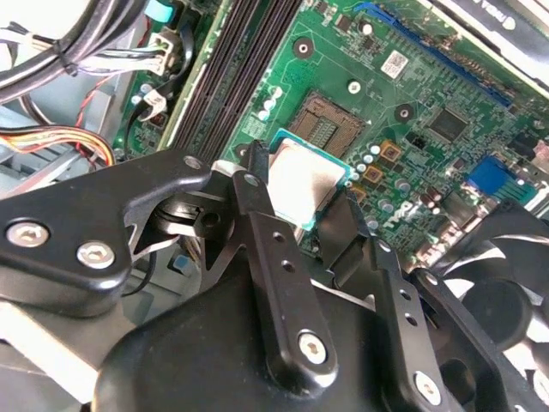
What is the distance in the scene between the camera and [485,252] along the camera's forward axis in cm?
19.7

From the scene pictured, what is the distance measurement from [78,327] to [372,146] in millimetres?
199

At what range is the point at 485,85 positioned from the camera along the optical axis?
0.596 feet

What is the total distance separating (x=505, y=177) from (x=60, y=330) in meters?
0.24

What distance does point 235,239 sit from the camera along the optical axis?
94mm

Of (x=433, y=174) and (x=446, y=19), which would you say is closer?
(x=446, y=19)

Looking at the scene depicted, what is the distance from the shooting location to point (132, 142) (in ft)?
0.75

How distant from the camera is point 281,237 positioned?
89mm

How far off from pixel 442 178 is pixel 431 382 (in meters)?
0.20

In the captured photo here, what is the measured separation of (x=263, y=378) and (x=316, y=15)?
18.8 cm

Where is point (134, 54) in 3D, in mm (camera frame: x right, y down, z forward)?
(-69, -73, 165)

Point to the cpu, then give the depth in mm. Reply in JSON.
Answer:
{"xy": [307, 184], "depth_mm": 149}

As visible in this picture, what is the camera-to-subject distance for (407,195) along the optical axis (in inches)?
9.60

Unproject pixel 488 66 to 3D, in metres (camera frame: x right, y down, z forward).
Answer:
(0.093, -0.059, 0.145)

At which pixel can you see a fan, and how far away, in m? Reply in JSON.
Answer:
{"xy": [505, 291], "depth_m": 0.163}

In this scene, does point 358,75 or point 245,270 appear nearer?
point 245,270

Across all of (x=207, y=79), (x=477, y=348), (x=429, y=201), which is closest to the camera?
(x=477, y=348)

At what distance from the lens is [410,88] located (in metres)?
0.21

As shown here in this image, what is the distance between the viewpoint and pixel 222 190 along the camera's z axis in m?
0.11
